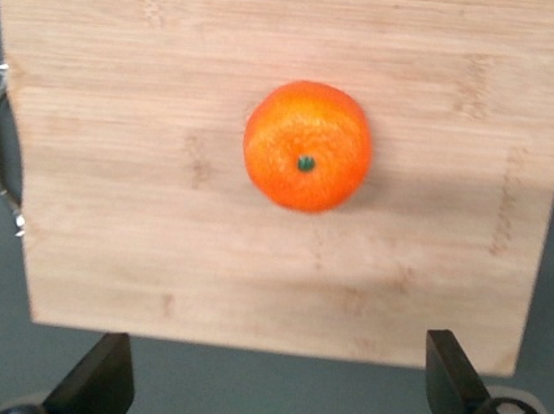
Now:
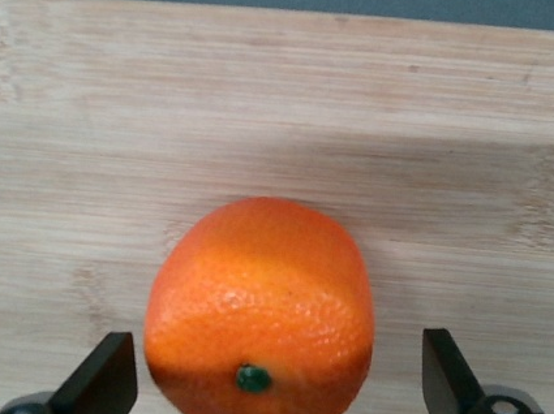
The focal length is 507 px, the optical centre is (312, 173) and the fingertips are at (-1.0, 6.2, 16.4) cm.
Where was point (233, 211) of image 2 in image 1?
[291, 88]
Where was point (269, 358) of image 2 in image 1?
[315, 152]
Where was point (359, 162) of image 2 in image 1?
[364, 64]
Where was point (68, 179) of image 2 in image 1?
[187, 75]
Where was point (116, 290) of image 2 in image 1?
[212, 149]
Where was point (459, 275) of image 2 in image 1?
[425, 137]
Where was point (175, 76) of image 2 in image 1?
[256, 11]
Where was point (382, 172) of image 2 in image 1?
[378, 70]
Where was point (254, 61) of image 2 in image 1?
[303, 2]
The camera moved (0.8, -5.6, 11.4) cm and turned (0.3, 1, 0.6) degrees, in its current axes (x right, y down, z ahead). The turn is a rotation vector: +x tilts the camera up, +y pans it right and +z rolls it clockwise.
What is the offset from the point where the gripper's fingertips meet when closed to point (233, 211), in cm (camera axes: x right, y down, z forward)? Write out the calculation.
Same point in image 1: (291, 88)
Lens distortion: small
Without the rotation = (291, 88) rotated by (-0.3, -1, -0.6) degrees = (281, 91)
Disparity in y = 91 - 211 = -120 px
Pixels from centre = 91 - 173 = -82 px
Depth = (focal length × move down - pixels from centre × move ahead) / disparity = (507 × (-5.6) - (-82) × 11.4) / (-120) = (-2839.2 - (-934.8)) / (-120) = -1904.4 / (-120) = 15.9 cm
Right of the camera = (x - centre x) × depth / focal length = (233 - 312) × 15.9 / 507 = -2.5 cm
Down from the camera = (y - centre y) × depth / focal length = (211 - 173) × 15.9 / 507 = 1.2 cm
From the fingertips = (right, down, depth) - fingertips = (-2.5, 1.2, 15.9) - (-1.0, 6.2, 16.4) = (-1.5, -5.0, -0.5) cm
Is that point where the fingertips would close? no
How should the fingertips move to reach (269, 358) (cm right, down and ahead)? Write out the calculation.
Same point in image 1: (315, 152)
Lens distortion: small
Without the rotation = (315, 152) rotated by (-0.3, -1, -0.6) degrees = (306, 155)
Disparity in y = 155 - 358 = -203 px
Pixels from centre = 155 - 173 = -18 px
Depth = (focal length × move down - pixels from centre × move ahead) / disparity = (507 × (-5.6) - (-18) × 11.4) / (-203) = (-2839.2 - (-205.2)) / (-203) = -2634 / (-203) = 13.0 cm
Right of the camera = (x - centre x) × depth / focal length = (269 - 312) × 13.0 / 507 = -1.1 cm
Down from the camera = (y - centre y) × depth / focal length = (358 - 173) × 13.0 / 507 = 4.7 cm
From the fingertips = (right, down, depth) - fingertips = (-1.1, 4.7, 13.0) - (-1.0, 6.2, 16.4) = (-0.1, -1.5, -3.4) cm
Is that point where the fingertips would close? maybe
